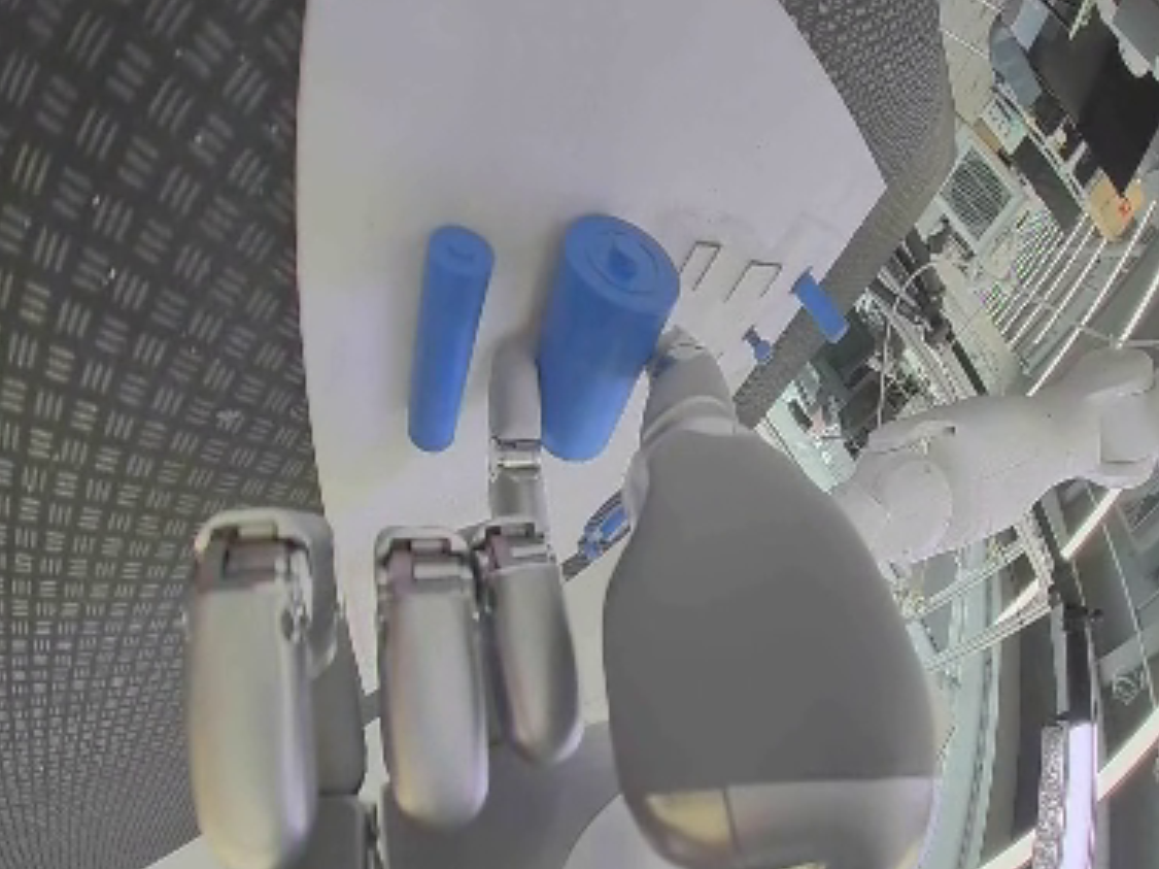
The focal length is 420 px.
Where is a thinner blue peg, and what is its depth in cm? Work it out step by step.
Position in the image: (446, 332)
Endpoints: (435, 448), (462, 227)
Size in the image = sqrt((462 - 435)^2 + (448 - 227)^2) = 223 px
Real size: about 4.7 cm
Depth = focal length * real size / size in the image = 420 * 4.7 / 223 = 8.9 cm
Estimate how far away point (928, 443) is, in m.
0.315
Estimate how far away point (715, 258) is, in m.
0.142
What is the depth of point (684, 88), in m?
0.093
